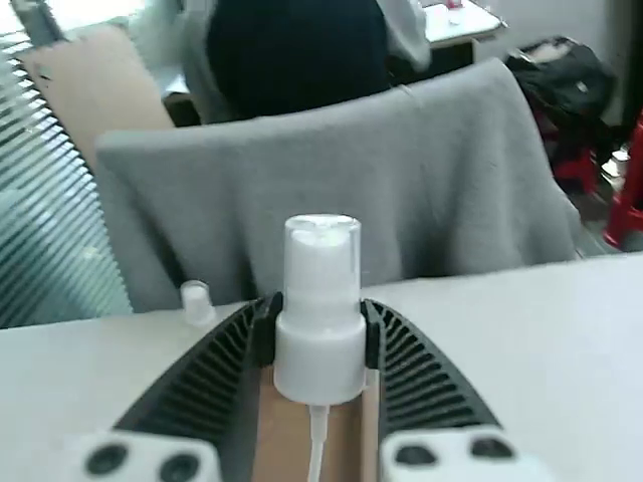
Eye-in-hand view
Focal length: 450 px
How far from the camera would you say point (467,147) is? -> 49.4 centimetres.
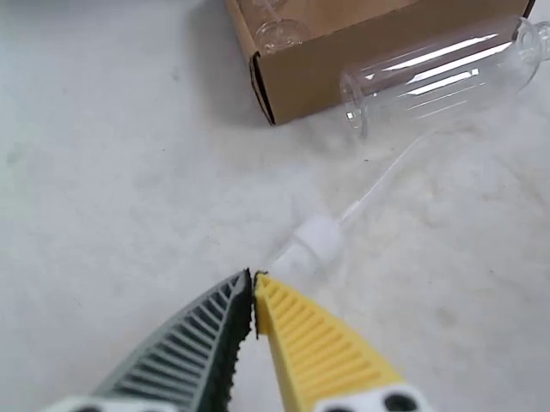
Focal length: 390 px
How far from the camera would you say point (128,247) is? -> 21.3 centimetres.
